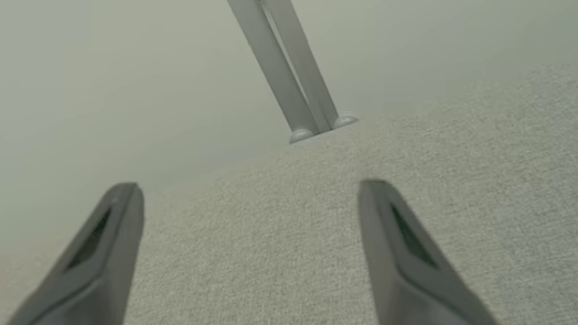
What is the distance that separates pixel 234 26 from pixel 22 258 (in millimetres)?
405

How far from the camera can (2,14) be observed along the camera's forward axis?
756 millimetres

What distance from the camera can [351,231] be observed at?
1.120 feet

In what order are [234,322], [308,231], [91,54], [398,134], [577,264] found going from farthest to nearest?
[91,54]
[398,134]
[308,231]
[234,322]
[577,264]

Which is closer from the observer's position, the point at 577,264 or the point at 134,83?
the point at 577,264

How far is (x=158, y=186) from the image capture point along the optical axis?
35.06 inches

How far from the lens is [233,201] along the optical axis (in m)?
0.44

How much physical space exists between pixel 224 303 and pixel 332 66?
1.590 ft

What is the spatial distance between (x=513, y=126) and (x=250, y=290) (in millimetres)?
202

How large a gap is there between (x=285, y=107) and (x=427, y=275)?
718mm

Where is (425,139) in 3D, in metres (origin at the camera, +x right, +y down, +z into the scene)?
(0.097, -0.016, 0.403)

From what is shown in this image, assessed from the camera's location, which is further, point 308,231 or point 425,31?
point 425,31

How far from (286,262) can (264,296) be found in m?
0.03

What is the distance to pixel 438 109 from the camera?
0.44 m

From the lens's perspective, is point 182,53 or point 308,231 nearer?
point 308,231

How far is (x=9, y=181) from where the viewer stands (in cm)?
91.6

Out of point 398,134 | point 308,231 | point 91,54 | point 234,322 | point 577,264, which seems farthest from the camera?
point 91,54

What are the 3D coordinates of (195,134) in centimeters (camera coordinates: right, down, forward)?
(-14.4, -4.2, 83.7)

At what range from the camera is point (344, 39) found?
2.411ft

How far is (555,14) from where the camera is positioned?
698 millimetres

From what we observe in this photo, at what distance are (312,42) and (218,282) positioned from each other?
46.1cm

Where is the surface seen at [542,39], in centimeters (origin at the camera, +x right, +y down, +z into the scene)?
(31.5, -15.5, 71.4)

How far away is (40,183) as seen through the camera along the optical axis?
912 mm
